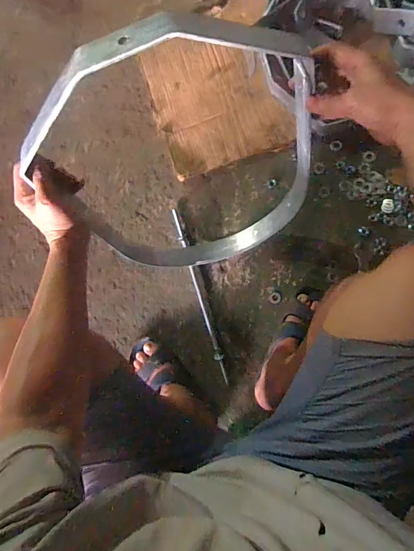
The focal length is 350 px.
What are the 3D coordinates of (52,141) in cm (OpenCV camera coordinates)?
(-38.8, -33.7, 88.8)

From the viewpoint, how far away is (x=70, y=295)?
473 mm

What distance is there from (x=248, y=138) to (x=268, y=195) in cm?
14.1

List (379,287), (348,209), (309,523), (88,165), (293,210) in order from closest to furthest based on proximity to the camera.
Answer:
(309,523) → (379,287) → (293,210) → (348,209) → (88,165)

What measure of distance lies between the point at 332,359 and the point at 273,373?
300 mm

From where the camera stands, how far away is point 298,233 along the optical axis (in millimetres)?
816

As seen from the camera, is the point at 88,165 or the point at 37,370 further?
the point at 88,165

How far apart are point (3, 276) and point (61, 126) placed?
42.4 centimetres

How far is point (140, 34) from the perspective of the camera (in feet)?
1.197

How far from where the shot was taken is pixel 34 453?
33.7 cm

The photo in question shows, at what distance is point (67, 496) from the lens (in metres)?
0.310

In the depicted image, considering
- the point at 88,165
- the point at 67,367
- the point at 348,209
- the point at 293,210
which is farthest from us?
the point at 88,165

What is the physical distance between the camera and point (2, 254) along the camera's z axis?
955 millimetres

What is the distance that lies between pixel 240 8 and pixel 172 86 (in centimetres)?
23.3

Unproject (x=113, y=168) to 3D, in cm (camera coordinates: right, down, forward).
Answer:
(-23.5, -27.0, 89.0)

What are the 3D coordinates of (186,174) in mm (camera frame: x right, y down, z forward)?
(-49, -244, 853)

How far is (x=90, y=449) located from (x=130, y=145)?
0.702 metres

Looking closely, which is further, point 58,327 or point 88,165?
point 88,165

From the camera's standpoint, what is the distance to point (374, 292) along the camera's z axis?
1.285 ft

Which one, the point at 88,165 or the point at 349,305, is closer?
the point at 349,305

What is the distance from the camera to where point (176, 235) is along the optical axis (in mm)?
852

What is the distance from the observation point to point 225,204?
848mm

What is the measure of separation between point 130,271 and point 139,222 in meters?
0.124
